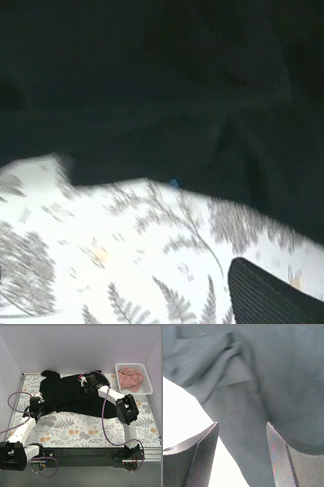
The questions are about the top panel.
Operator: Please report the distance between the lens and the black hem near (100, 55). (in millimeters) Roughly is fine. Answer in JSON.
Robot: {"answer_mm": 213}
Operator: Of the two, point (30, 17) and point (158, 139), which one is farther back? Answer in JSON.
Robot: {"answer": "point (158, 139)"}
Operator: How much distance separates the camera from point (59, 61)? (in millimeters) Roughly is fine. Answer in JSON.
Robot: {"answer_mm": 201}
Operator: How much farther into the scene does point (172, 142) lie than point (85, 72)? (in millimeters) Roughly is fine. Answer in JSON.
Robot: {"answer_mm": 59}
